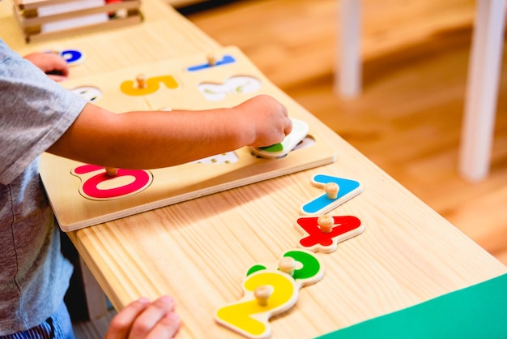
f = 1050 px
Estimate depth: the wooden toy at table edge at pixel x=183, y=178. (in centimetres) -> 105.5
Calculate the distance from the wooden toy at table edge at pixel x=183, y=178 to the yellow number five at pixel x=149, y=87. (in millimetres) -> 196
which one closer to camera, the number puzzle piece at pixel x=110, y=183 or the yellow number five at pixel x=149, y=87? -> number puzzle piece
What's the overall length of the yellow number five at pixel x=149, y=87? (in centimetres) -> 6.4
